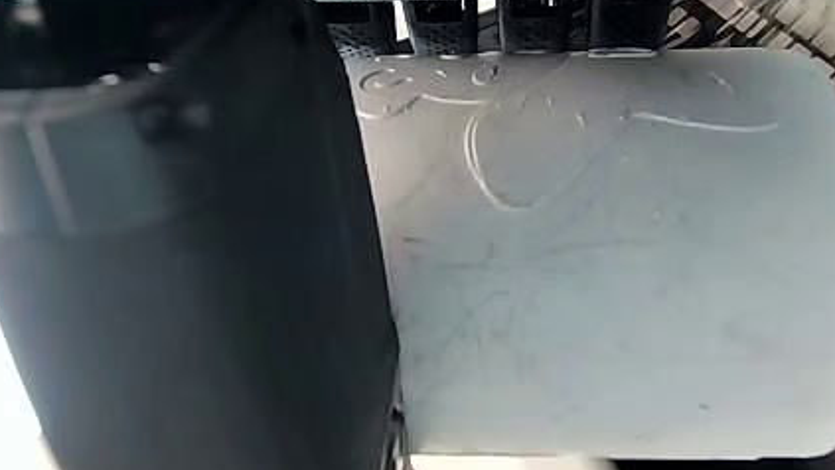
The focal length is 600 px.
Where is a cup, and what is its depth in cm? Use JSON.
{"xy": [616, 263], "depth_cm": 7.6}
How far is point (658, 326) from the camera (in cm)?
7.5
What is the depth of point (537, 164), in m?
0.081
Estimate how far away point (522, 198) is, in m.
0.079
